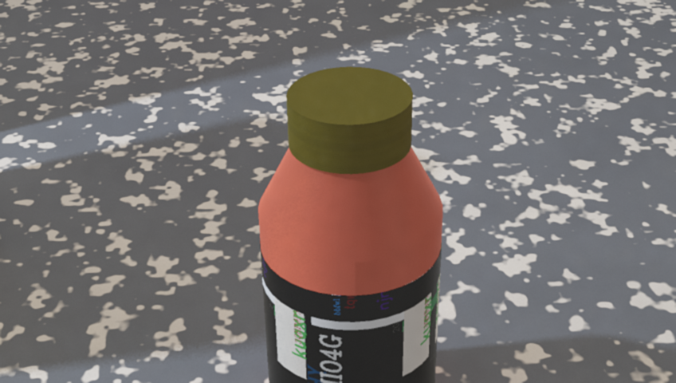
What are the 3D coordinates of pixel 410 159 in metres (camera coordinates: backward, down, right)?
(-0.254, -0.008, 0.017)

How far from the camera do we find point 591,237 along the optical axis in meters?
0.379

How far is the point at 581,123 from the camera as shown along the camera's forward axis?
0.450 meters

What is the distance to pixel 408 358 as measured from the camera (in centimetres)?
27.0

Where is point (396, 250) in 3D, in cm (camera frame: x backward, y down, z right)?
(-24.9, 1.4, 1.4)

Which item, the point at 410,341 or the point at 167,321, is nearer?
the point at 410,341

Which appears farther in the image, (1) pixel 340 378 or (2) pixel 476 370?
(2) pixel 476 370

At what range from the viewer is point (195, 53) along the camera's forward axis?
0.515 metres

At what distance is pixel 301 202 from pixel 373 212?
1.7 cm

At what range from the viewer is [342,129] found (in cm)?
23.8

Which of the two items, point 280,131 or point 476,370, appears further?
point 280,131

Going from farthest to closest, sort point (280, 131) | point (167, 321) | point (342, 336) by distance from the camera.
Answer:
1. point (280, 131)
2. point (167, 321)
3. point (342, 336)

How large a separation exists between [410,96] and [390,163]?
17mm

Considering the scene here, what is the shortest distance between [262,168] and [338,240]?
0.179 metres

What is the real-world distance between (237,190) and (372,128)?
0.177 meters

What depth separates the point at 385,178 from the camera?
24.7cm

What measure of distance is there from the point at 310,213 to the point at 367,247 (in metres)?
0.016

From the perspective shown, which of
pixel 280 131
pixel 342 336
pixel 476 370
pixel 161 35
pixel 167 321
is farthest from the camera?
pixel 161 35

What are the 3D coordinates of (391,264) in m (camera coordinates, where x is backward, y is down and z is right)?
(-0.250, 0.017, 0.013)

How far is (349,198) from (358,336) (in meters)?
0.037

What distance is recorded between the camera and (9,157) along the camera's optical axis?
1.418 feet

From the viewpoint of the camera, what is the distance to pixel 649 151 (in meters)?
0.430

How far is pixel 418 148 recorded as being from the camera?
434mm
